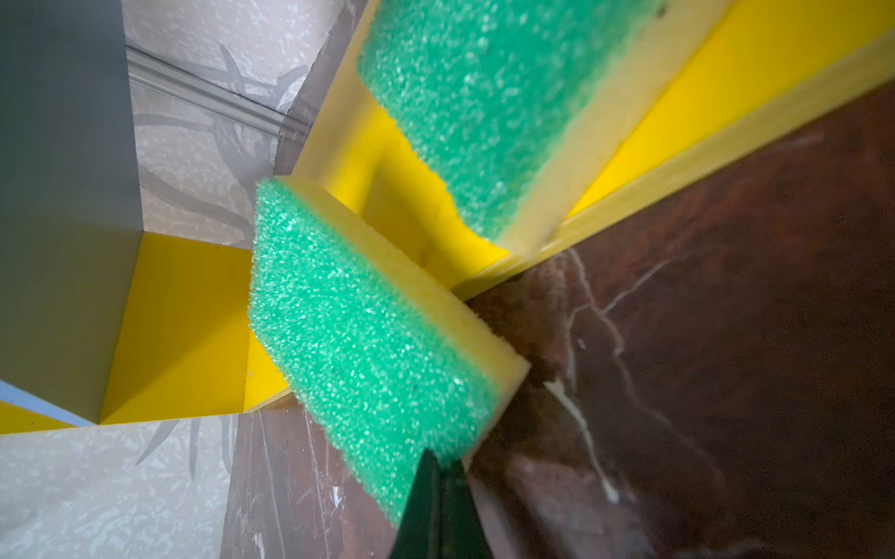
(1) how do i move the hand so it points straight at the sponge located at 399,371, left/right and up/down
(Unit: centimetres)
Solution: 0.9 left; 2.9 up
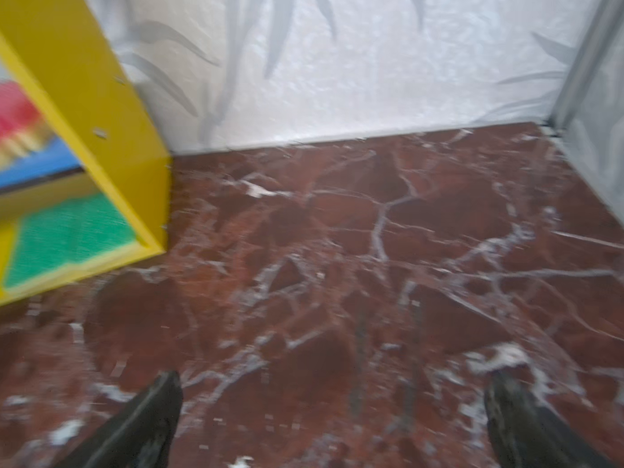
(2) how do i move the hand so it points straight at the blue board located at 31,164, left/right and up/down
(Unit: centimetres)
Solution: 25.7 left; 0.3 up
